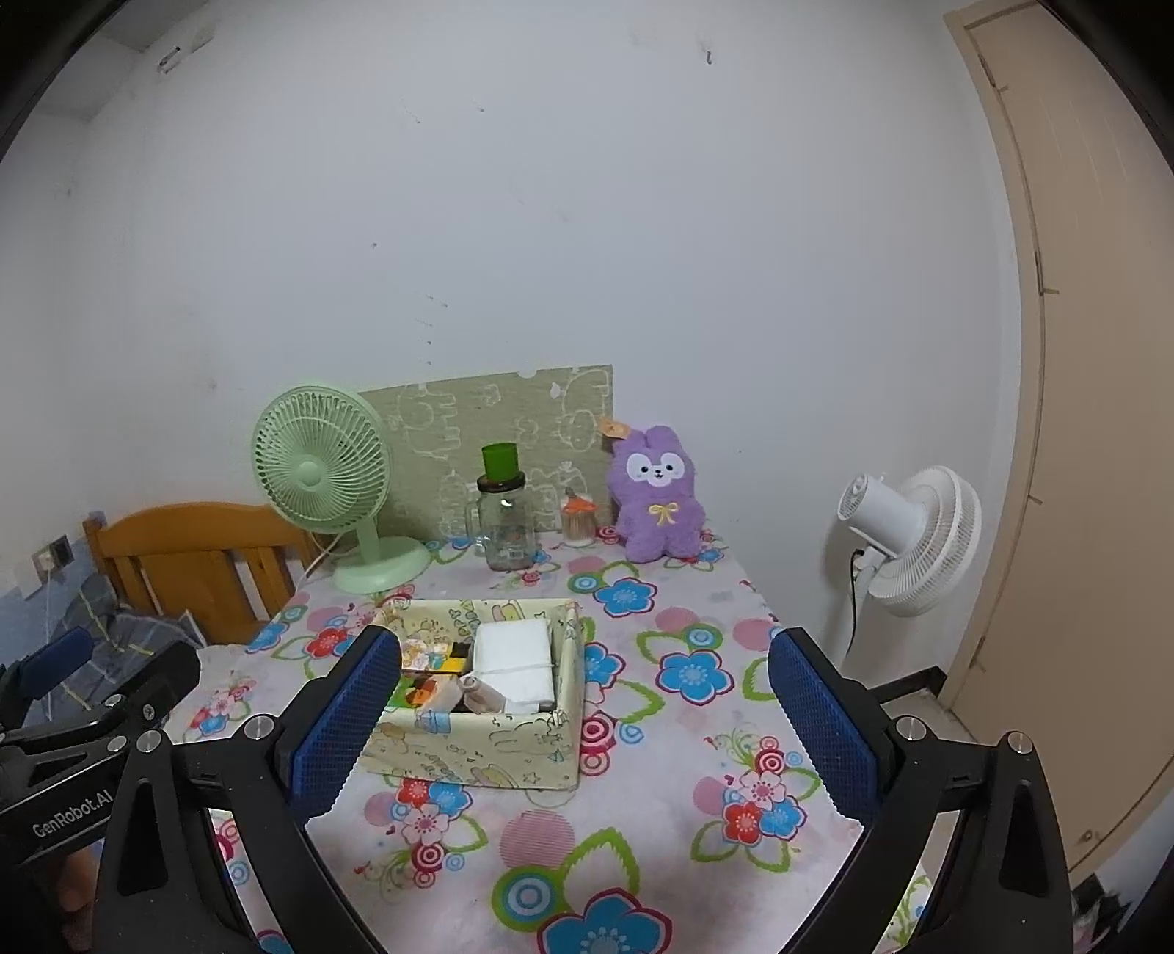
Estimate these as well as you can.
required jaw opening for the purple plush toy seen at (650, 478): 4.7 in
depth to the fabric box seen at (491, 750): 11.4 in
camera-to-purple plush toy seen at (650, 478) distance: 26.7 in
